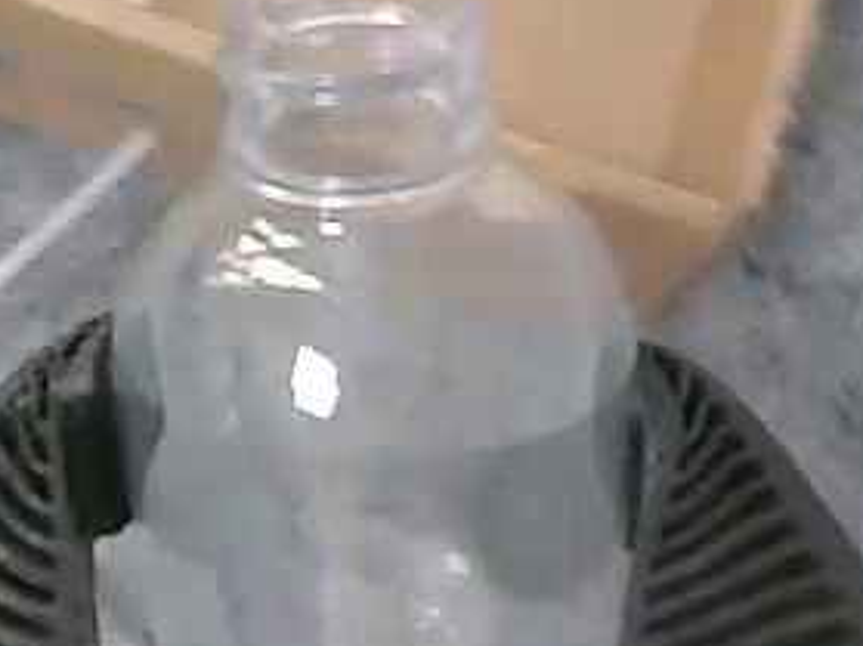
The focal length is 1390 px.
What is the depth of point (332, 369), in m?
0.116
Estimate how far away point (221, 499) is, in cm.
11.8
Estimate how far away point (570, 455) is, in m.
0.121
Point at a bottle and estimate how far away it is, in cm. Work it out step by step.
Pixel: (375, 332)
Endpoints: (122, 418), (629, 418)
Size in pixels = 629 − 122 = 507 px
Actual size ≈ 4.4 cm
Distance = focal length × actual size ÷ size in pixels = 1390 × 4.4 ÷ 507 = 12.1 cm
